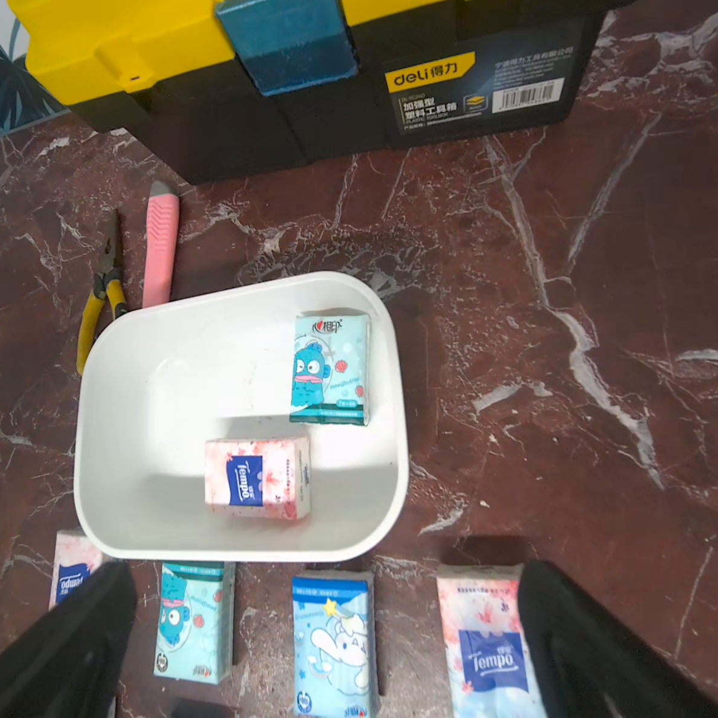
Prompt: Sweeping a ruler's edge top-to-bottom across the picture, which object does it meet first, the teal pack located at 331,369 or the pink pack located at 257,478?
Response: the teal pack

Prompt: If I tell the robot to shift its gripper rightward in the camera frame, will that help it reach the pink pack located at 257,478?
Response: no

